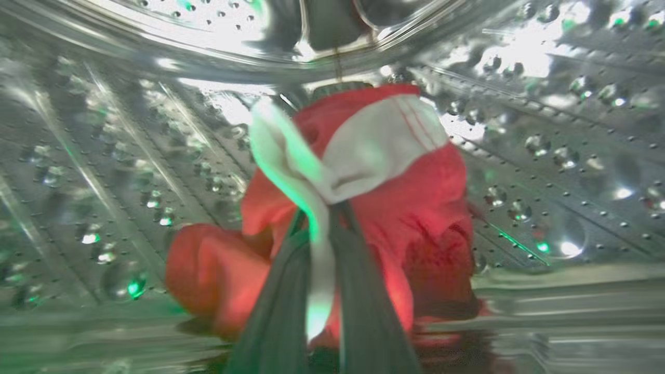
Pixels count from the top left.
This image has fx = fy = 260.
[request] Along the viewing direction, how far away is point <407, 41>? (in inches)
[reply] 11.0 in
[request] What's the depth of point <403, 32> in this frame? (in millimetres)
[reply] 275 mm
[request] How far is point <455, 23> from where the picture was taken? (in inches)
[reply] 10.0 in
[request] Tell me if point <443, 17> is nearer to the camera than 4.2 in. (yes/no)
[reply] no
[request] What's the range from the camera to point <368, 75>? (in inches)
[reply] 11.5 in
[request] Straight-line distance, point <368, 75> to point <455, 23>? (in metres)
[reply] 0.100 m
